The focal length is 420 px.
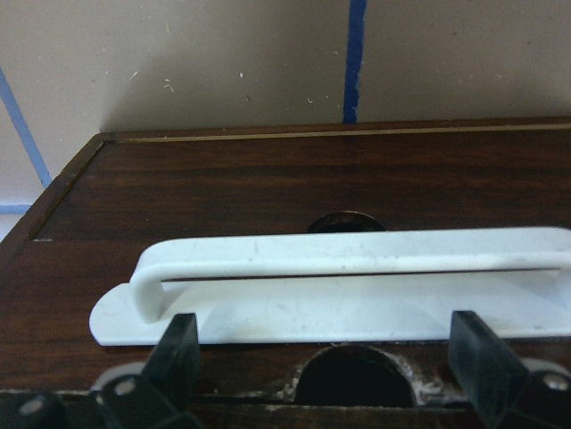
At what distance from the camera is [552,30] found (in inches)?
9.78

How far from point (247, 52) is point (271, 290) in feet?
0.545

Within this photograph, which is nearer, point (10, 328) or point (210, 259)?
point (210, 259)

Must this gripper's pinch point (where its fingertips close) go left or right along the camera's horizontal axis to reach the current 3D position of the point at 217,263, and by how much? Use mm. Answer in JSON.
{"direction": "left", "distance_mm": 37}

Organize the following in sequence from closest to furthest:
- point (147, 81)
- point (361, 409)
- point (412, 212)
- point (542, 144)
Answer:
1. point (361, 409)
2. point (412, 212)
3. point (542, 144)
4. point (147, 81)

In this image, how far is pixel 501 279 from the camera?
6.47 inches

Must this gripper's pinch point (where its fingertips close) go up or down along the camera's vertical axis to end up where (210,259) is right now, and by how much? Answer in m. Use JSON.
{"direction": "up", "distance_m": 0.023}

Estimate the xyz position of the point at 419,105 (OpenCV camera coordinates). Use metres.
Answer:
(0.086, -0.073, 0.281)

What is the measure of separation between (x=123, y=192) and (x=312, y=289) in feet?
0.452

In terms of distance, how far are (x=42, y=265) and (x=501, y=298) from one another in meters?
0.202

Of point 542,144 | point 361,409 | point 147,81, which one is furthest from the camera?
point 147,81

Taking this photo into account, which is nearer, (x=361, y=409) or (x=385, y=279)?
(x=361, y=409)

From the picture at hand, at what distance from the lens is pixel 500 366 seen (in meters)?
0.106

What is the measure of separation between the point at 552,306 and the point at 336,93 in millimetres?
183

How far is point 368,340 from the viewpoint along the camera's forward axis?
15.1 centimetres

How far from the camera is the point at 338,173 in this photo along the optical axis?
0.803ft

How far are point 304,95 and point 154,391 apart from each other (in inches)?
8.81

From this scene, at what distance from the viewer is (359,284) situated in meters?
0.168

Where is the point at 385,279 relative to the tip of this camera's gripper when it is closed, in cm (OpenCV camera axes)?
(2.6, -1.2, 0.9)

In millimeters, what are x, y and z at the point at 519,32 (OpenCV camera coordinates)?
(137, -109, 250)

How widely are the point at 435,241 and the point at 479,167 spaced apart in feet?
0.397

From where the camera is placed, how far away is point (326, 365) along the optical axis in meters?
0.149

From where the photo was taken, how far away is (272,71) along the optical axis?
0.272 meters

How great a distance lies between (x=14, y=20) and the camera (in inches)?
10.21

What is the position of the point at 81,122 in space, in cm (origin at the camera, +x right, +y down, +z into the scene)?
(-15.3, -6.6, 30.2)

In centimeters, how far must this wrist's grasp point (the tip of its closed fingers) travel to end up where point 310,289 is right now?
1.2

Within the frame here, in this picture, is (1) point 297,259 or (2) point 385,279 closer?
(1) point 297,259
